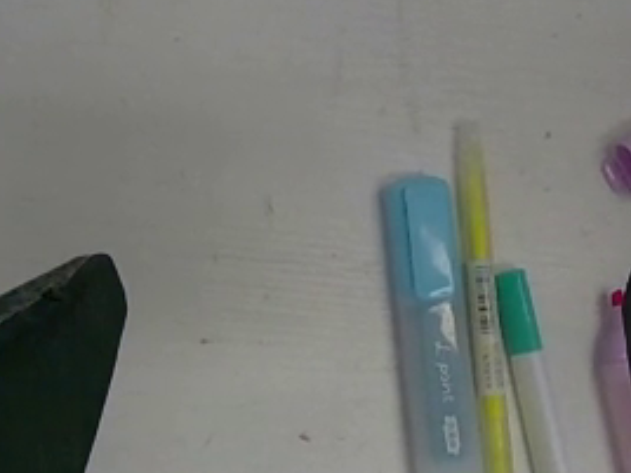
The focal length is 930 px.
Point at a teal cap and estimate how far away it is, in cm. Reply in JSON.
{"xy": [516, 304], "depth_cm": 33.7}
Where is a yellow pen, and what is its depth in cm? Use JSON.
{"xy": [490, 363], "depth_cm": 33.1}
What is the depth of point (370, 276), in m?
0.33
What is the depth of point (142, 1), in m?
0.34
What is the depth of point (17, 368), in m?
0.11
